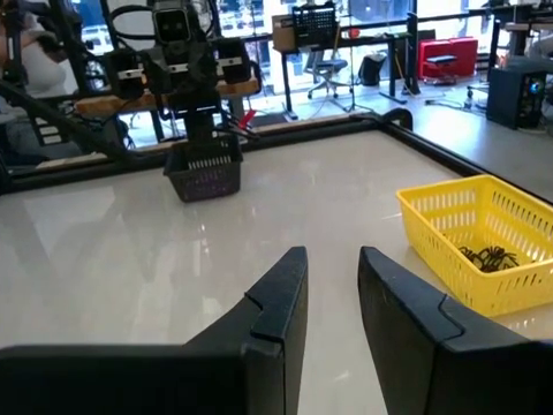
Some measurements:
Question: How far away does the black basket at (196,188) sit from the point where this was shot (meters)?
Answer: around 0.557 m

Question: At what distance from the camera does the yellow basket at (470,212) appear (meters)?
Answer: around 0.411 m

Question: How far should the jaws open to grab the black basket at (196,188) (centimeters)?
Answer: around 10.4 cm

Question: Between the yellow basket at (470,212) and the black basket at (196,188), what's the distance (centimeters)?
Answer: around 37.5 cm

